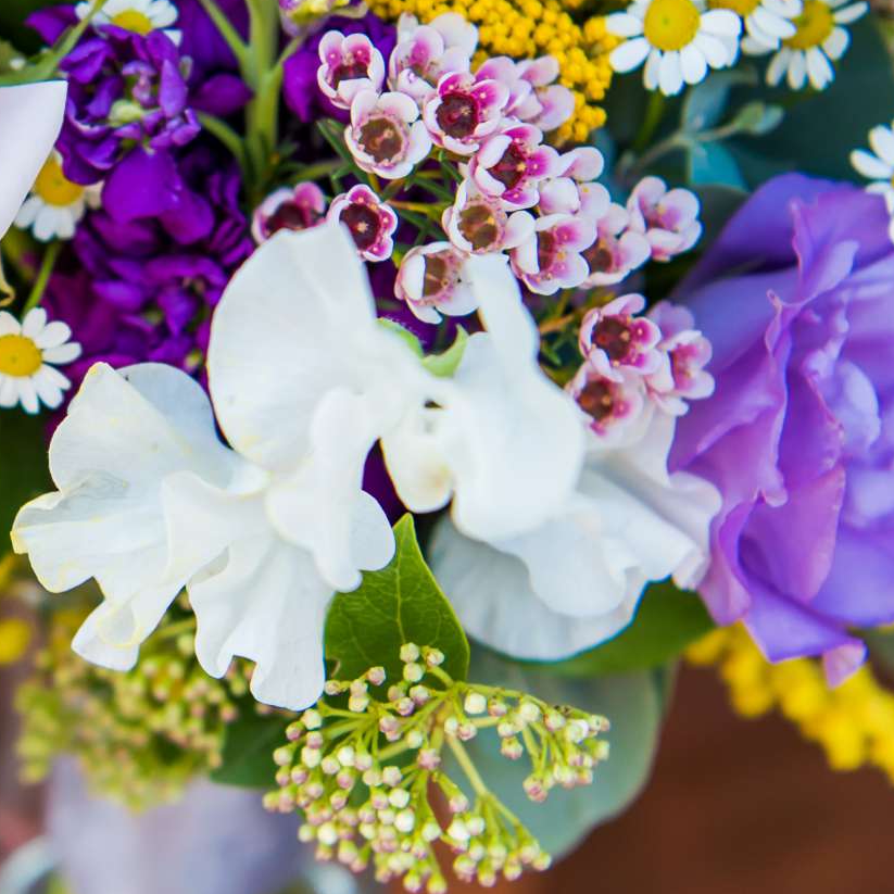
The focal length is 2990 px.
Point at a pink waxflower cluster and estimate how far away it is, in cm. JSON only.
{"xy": [481, 173], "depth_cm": 37.7}
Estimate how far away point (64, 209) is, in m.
0.40
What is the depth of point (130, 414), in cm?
37.9
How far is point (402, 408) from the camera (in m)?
0.36
